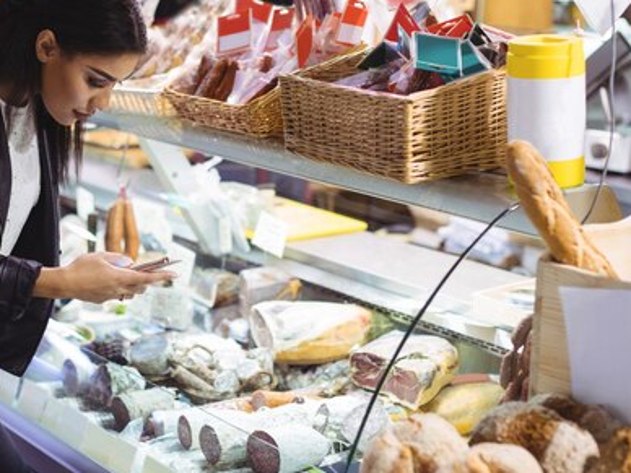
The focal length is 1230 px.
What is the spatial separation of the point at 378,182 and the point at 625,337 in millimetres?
760

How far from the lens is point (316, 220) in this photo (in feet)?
11.1

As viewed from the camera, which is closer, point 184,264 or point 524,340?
point 524,340

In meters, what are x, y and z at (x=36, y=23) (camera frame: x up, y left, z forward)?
(0.39, 0.52, 2.24)

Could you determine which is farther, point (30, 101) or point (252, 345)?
point (252, 345)

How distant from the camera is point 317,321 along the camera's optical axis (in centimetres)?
288

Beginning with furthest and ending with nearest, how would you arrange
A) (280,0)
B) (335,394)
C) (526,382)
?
(280,0) → (335,394) → (526,382)

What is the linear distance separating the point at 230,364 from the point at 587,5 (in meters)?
1.21

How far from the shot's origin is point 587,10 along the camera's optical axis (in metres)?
2.11

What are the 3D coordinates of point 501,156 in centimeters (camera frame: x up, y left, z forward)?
(15, -34, 226)

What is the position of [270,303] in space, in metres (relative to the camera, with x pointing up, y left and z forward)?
(-0.16, 0.11, 3.01)

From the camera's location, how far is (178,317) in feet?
10.4

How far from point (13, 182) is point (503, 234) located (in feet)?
8.38

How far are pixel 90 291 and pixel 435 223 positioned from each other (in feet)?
9.60

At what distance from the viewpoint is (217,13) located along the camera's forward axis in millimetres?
3326

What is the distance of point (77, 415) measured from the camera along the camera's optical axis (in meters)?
2.89

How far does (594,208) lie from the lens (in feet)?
6.65

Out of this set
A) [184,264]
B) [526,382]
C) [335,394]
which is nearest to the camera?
[526,382]

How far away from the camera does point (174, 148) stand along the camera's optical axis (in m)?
3.38

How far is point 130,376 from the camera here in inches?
114

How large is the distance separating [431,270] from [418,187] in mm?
891

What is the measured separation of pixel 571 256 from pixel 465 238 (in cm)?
271

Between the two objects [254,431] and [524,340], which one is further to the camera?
[254,431]
